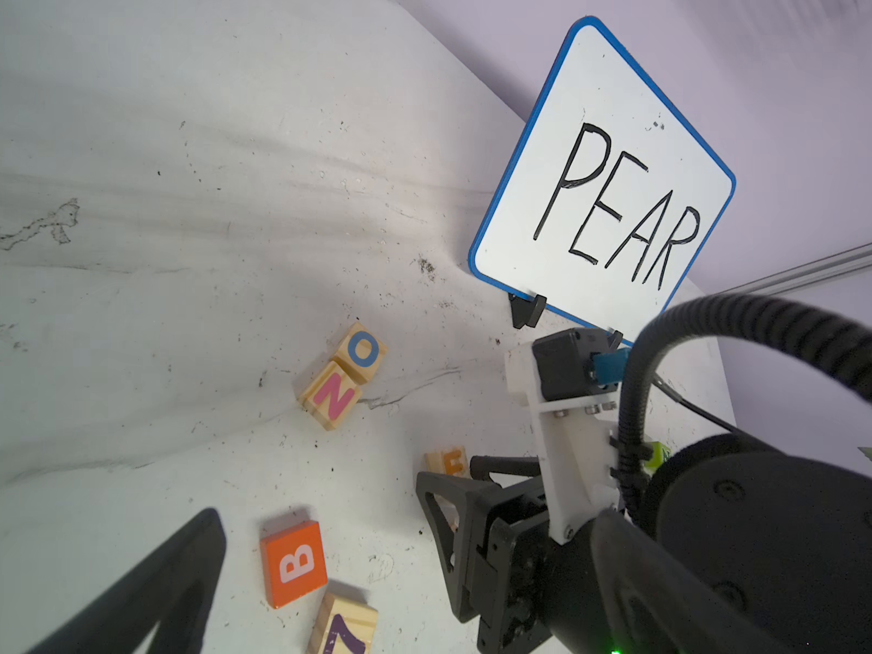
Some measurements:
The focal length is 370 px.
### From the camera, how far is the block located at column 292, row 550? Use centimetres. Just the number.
19.5

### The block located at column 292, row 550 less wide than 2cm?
No.

